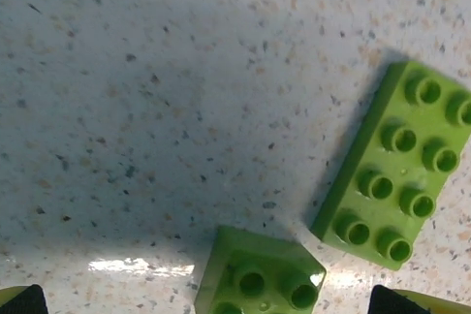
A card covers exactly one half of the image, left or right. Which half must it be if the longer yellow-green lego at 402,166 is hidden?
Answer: right
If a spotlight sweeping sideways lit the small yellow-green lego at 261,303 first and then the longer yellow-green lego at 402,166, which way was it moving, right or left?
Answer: right
